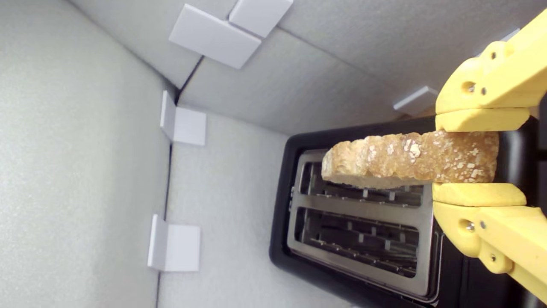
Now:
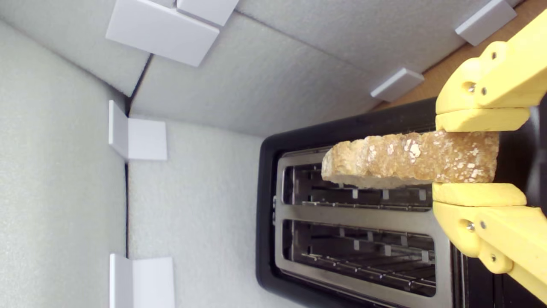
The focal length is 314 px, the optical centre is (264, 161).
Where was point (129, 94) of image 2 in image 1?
[180, 87]
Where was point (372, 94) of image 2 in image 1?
[395, 107]
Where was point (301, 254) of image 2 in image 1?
[310, 238]
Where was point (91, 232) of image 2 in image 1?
[141, 195]
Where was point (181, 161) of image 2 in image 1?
[216, 148]
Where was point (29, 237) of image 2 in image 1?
[98, 190]
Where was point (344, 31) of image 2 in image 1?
[370, 49]
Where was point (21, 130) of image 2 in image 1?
[98, 107]
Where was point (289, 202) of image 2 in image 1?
[305, 192]
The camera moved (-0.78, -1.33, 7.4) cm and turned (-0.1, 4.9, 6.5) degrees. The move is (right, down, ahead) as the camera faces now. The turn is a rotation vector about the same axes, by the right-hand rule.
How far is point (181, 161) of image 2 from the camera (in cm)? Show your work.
In image 1: (216, 148)
Lens distortion: small
Corrected for the turn = (216, 148) rotated by (0.1, -4.9, -6.5) degrees = (187, 154)
Shift in y = 154 − 161 = -7 px, too small to triangulate
Depth ≈ 58.1 cm
